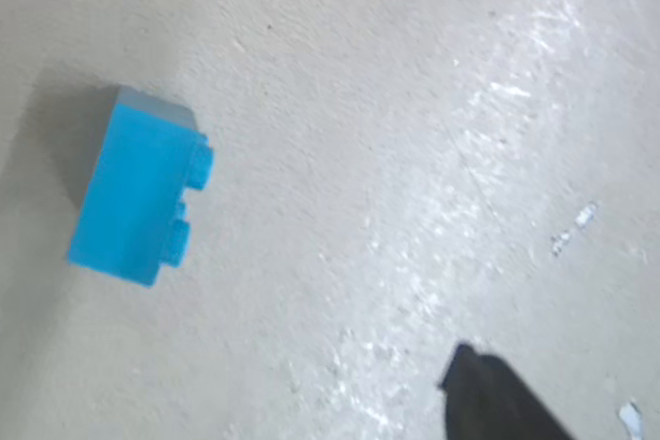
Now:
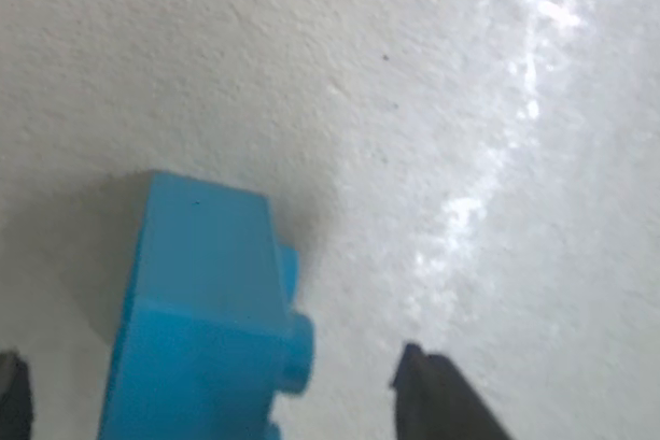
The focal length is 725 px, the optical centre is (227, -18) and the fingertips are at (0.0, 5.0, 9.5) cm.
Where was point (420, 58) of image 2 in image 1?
[289, 29]
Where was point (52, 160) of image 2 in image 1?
[57, 73]
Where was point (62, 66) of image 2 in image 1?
[72, 12]
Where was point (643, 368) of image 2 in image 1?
[427, 256]
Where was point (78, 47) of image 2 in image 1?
[83, 1]
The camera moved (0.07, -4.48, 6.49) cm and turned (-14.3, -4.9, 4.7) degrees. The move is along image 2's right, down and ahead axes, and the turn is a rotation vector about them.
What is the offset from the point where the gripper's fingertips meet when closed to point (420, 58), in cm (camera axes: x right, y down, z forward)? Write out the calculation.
Match in image 1: (289, 29)
Lens distortion: small
Corrected for the turn = (289, 29) rotated by (14.3, 4.9, -4.7) degrees = (350, -162)
Parallax in y = -162 - 58 = -220 px
Pixels from centre = -162 - (-18) = -144 px
Depth = (focal length · move down - pixels from centre · move ahead) / parallax = (725 · (-4.48) - (-144) · 6.49) / (-220) = (-3248 - (-934.56)) / (-220) = -2313.44 / (-220) = 10.5 cm
Right of the camera = (x - centre x) · depth / focal length = (420 - 227) · 10.5 / 725 = 2.8 cm
Down from the camera = (y - centre y) · depth / focal length = (58 - (-18)) · 10.5 / 725 = 1.1 cm
Offset = (right, down, depth) - fingertips = (2.8, 1.1, 10.5) - (0.0, 5.0, 9.5) = (2.8, -3.9, 1.0) cm
Between the fingers? no
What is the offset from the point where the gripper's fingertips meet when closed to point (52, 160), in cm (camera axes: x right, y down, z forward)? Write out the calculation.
Match in image 1: (57, 73)
Lens distortion: small
Corrected for the turn = (57, 73) rotated by (14.3, 4.9, -4.7) degrees = (122, -98)
Parallax in y = -98 - 160 = -258 px
Pixels from centre = -98 - (-18) = -80 px
Depth = (focal length · move down - pixels from centre · move ahead) / parallax = (725 · (-4.48) - (-80) · 6.49) / (-258) = (-3248 - (-519.2)) / (-258) = -2728.8 / (-258) = 10.6 cm
Right of the camera = (x - centre x) · depth / focal length = (52 - 227) · 10.6 / 725 = -2.6 cm
Down from the camera = (y - centre y) · depth / focal length = (160 - (-18)) · 10.6 / 725 = 2.6 cm
Offset = (right, down, depth) - fingertips = (-2.6, 2.6, 10.6) - (0.0, 5.0, 9.5) = (-2.6, -2.4, 1.1) cm
Between the fingers? no
